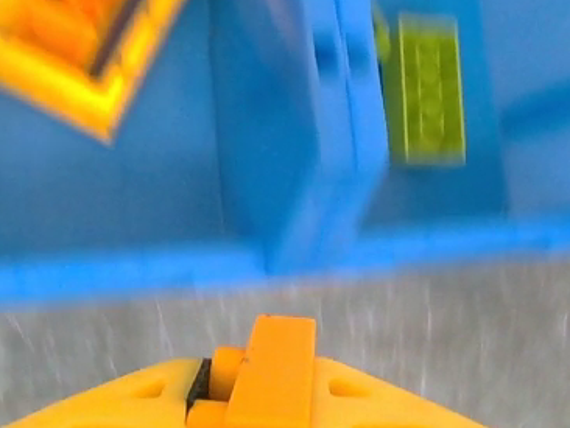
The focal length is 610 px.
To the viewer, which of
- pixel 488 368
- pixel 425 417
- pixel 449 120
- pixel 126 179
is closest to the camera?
pixel 425 417

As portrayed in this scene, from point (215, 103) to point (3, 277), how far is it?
12.5cm

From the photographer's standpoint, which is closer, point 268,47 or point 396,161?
point 268,47

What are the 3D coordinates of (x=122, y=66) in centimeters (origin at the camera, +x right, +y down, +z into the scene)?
(-6.4, -5.8, 23.3)

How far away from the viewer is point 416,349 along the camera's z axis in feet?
0.997

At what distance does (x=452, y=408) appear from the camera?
307 mm

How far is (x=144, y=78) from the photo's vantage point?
0.884 feet

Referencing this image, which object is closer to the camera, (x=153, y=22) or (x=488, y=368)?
(x=153, y=22)

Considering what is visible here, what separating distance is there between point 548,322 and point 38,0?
288 millimetres

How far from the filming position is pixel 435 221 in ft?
1.019

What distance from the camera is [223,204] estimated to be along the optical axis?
27.4 cm

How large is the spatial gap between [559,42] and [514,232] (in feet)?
0.324

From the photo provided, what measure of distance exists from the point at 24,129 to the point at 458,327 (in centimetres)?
22.4

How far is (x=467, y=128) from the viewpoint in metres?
0.323

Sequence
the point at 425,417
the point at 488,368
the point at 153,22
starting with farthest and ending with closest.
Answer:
the point at 488,368, the point at 153,22, the point at 425,417

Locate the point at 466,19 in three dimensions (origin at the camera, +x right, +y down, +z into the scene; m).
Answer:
(0.098, -0.105, 0.330)

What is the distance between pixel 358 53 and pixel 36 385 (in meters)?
0.182

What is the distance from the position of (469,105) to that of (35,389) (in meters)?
0.248

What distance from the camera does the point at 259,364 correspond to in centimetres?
8.2

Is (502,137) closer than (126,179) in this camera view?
No

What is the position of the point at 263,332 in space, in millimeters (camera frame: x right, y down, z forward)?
(-3, 17, 93)

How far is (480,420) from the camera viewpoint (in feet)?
1.021

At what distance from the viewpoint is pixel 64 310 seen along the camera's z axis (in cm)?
25.2
